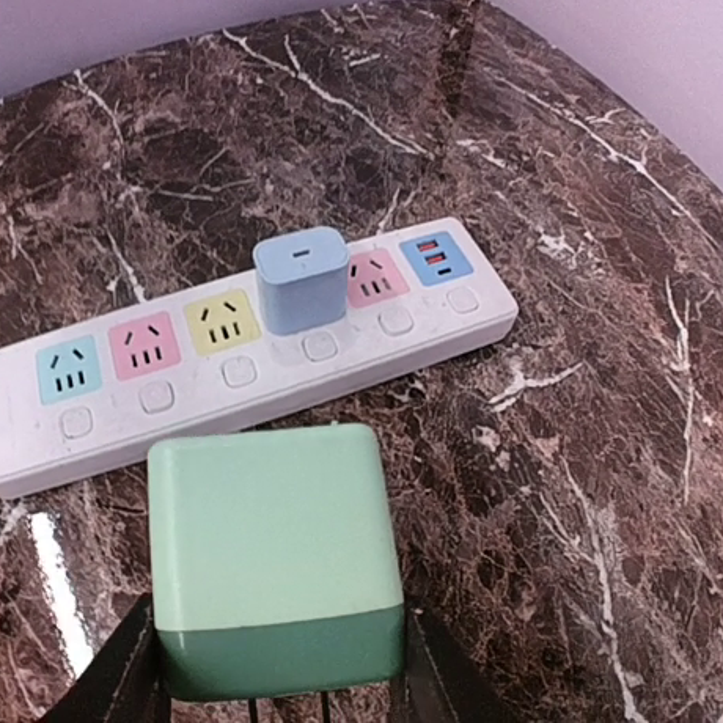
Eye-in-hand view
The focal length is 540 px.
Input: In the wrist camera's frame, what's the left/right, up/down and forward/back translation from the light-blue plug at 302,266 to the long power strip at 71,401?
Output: left by 11.4 cm, down by 6.3 cm, forward by 1.4 cm
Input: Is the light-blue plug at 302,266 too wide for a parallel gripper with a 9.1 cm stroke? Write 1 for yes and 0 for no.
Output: 0
